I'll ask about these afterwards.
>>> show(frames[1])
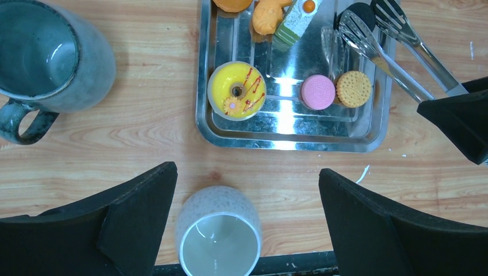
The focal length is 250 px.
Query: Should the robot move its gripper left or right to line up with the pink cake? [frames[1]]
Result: Right
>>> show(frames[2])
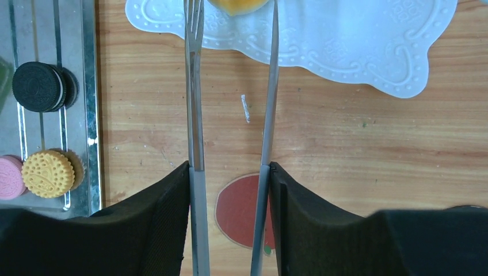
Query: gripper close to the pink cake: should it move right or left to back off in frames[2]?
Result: Right
